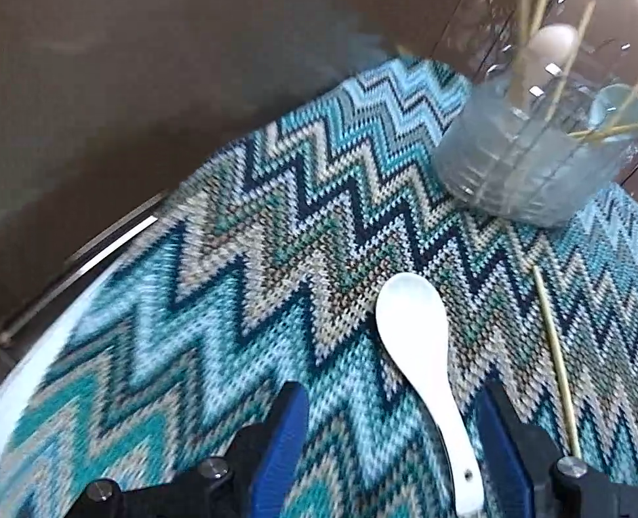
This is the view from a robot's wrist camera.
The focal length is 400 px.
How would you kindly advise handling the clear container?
Hold it gently around its sides and keep it upright so that the items inside don't fall out.
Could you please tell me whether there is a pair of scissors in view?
No, there isn't.
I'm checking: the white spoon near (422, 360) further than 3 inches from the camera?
yes
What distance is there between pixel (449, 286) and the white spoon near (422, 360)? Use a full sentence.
distance from pixel (449, 286) to the white spoon near (422, 360) is roughly 2.5 inches
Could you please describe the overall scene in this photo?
A surface covered with a zigzag-patterned cloth in blue, teal, beige and dark tones holds a white spoon, a thin stick and a clear container with several items in it. Two black and blue gripper fingers reach in from the bottom edge, and the background is dark brown.
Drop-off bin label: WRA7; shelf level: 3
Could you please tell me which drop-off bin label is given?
The drop-off bin label is WRA7.
